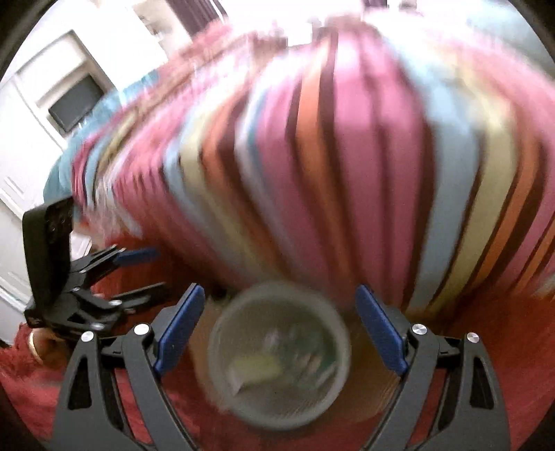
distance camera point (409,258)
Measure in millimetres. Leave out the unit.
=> 193
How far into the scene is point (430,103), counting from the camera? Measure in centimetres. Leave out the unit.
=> 9.5
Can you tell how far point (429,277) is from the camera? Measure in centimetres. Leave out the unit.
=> 20.6
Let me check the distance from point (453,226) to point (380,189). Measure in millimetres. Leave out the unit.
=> 78
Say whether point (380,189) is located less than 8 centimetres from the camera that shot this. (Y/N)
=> N
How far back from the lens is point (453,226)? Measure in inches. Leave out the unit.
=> 5.5
